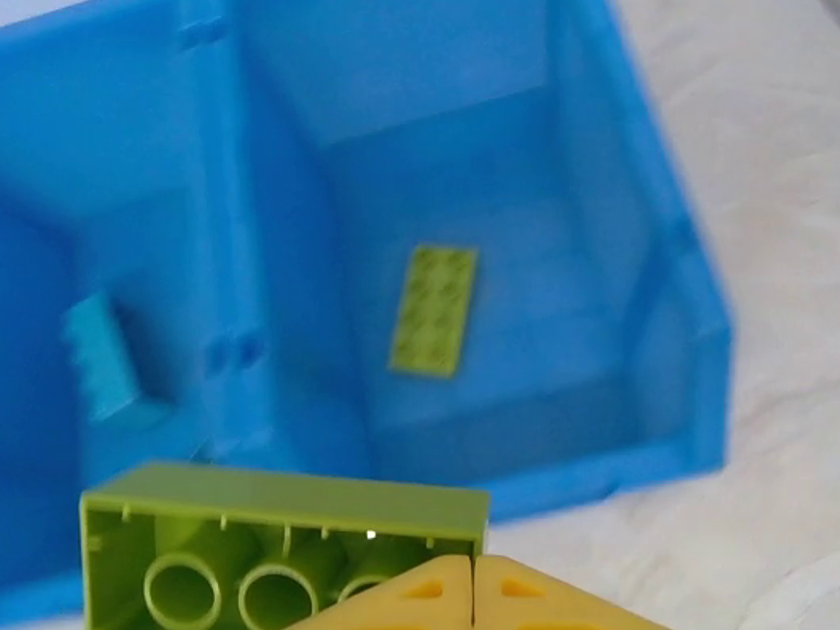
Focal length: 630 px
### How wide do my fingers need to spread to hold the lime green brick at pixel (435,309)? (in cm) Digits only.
3.4

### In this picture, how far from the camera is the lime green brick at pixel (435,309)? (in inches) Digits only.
11.9

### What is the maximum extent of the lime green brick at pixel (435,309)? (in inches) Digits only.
2.6

